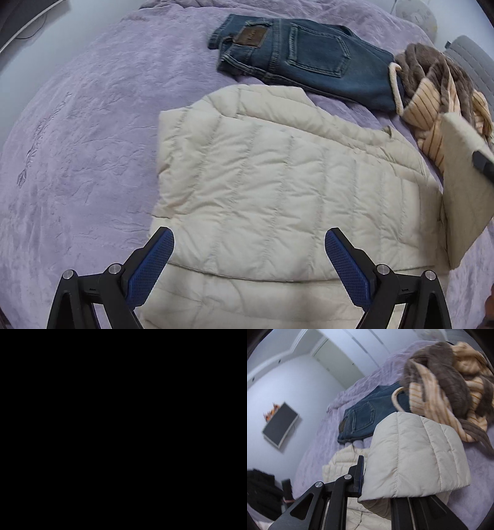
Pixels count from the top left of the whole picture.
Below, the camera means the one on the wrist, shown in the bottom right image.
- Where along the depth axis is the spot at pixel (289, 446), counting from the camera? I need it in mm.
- approximately 1177 mm
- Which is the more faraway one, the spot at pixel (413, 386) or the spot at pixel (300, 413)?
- the spot at pixel (300, 413)
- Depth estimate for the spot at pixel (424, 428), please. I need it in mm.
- approximately 104 mm
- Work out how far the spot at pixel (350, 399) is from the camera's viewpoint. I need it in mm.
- approximately 847 mm
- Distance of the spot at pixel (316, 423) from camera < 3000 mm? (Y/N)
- Y
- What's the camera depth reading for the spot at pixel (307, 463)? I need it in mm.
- approximately 655 mm
